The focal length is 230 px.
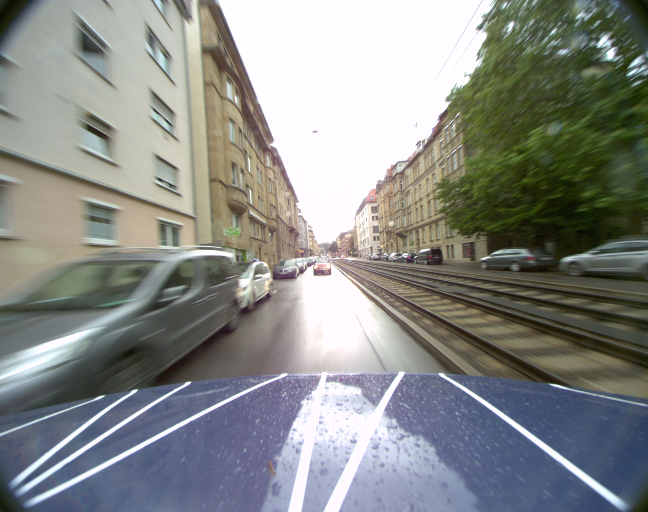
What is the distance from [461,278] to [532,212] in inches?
242

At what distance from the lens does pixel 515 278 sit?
10.8m

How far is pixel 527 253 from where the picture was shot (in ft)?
43.0

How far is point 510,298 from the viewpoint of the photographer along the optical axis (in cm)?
664

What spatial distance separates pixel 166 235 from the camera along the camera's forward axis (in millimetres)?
10092

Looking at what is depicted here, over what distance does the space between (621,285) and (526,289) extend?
352 cm

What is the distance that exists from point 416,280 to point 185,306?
10478 mm

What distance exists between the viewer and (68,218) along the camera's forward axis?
614 centimetres

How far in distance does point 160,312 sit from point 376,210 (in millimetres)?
80404

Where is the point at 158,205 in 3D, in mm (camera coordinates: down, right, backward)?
(-2190, -6938, -9448)

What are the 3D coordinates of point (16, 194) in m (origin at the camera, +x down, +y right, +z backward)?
(-1.45, -6.94, -5.12)

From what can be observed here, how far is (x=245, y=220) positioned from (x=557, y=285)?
1987 centimetres

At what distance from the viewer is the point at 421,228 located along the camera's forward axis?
37.7 metres

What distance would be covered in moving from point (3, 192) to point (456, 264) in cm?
2756

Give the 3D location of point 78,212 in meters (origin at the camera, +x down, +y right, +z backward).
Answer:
(-1.29, -6.92, -6.38)

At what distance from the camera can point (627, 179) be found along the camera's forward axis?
1025 cm

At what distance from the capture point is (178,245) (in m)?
10.9

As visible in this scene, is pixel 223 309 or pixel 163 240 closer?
pixel 223 309

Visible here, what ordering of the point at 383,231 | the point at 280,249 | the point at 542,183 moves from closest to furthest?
the point at 542,183 < the point at 280,249 < the point at 383,231

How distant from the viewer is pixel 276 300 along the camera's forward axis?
9.03 meters

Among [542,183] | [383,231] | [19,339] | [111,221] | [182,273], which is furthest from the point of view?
[383,231]

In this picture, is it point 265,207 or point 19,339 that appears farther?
point 265,207
